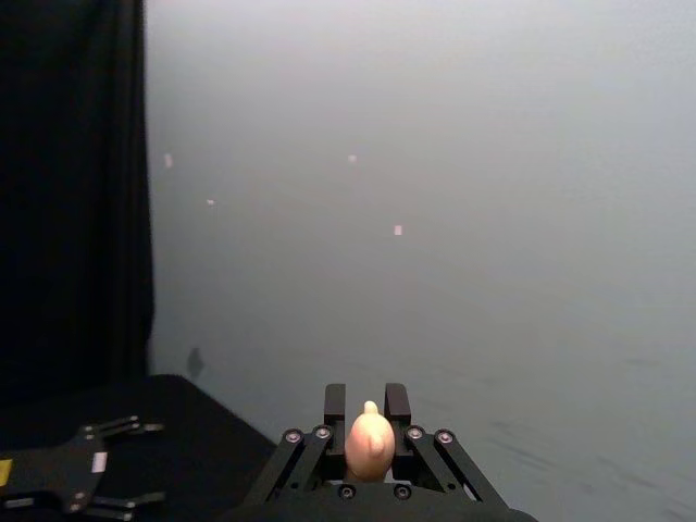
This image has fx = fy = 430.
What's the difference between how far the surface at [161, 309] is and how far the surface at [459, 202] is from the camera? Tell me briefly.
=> By about 21 inches.
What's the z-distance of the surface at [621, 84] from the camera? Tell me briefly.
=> Looks like 13 inches.
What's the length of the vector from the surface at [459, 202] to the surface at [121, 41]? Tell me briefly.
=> Somewhere around 34 inches.
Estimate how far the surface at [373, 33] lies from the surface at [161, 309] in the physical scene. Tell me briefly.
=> Best guess: 29 inches.
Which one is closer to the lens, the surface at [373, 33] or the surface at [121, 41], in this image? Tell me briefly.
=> The surface at [373, 33] is in front.
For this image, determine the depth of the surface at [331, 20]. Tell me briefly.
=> 22 inches.
